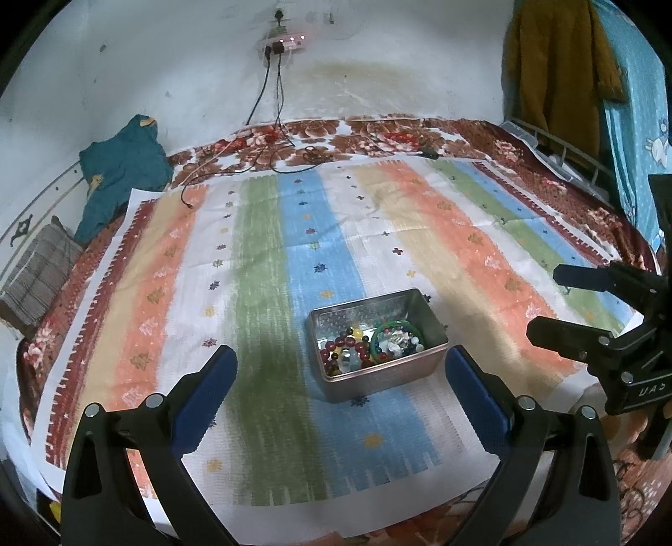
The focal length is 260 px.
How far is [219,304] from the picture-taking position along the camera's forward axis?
38.2 cm

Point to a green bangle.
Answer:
(384, 330)

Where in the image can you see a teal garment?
(122, 167)

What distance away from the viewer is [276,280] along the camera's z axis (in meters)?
0.421

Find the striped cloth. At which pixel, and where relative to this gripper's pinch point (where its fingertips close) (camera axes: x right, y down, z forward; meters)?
[269,261], offset (-0.130, -0.064, 0.326)

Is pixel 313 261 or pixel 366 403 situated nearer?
pixel 366 403

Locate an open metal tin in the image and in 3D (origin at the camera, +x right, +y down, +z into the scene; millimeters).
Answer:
(415, 303), at (98, 33, 327)

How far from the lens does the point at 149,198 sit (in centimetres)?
66.6

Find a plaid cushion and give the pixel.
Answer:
[38, 273]

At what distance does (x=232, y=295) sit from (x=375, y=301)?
0.233 m

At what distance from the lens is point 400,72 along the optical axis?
0.857 m

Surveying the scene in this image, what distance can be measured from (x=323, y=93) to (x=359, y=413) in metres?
1.127

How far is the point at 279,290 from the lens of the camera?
40.6 centimetres

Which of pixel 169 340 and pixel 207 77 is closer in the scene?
pixel 169 340

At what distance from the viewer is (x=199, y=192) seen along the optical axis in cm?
67.7

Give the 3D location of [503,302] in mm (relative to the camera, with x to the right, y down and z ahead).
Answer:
(277, 43, 377)

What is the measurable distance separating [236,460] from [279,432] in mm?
63

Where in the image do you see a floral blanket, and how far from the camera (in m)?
(378, 134), 0.919 m

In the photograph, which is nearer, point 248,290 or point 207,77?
point 248,290

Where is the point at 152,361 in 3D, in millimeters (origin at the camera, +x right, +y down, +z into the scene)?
(-283, 127, 298)

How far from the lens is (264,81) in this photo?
793 mm

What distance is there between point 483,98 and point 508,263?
1.127 m

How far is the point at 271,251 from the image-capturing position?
47.8cm
